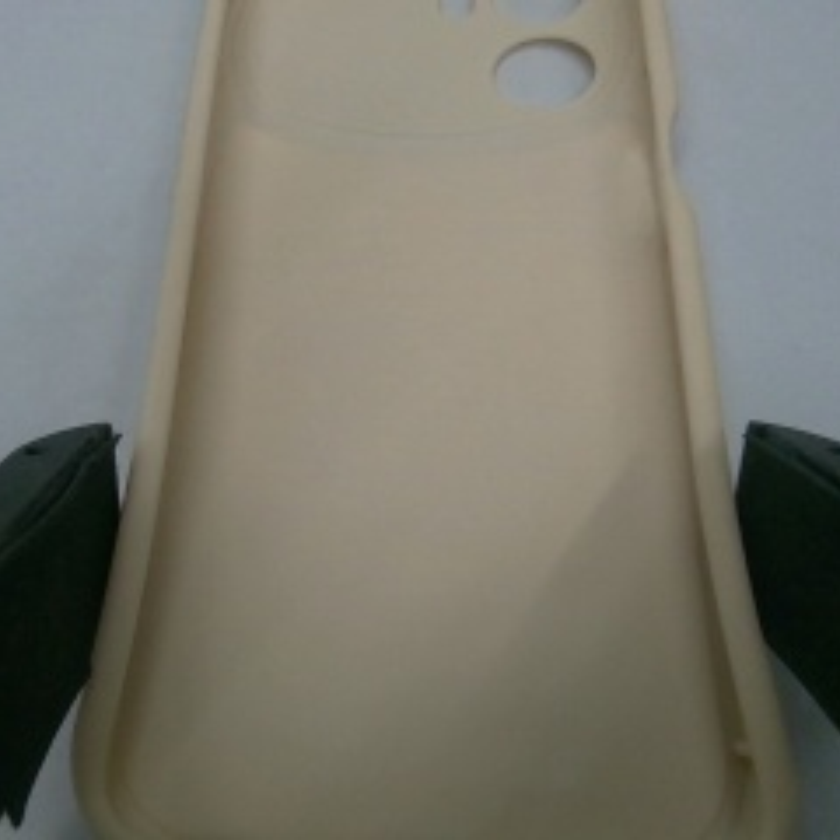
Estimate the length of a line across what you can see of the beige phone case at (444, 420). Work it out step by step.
Real size ≈ 7.2 cm
Edges: (145, 420), (719, 420)
Apparent size = 719 - 145 = 574 px
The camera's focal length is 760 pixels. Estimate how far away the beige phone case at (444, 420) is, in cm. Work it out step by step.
Distance from the camera = focal length · real size / apparent size = 760 · 7.2 / 574 = 9.5 cm
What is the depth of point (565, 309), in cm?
10.6
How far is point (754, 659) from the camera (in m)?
0.08
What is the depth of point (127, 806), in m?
0.08
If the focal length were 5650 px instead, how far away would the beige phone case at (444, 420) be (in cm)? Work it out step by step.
Distance from the camera = focal length · real size / apparent size = 5650 · 7.2 / 574 = 70.9 cm
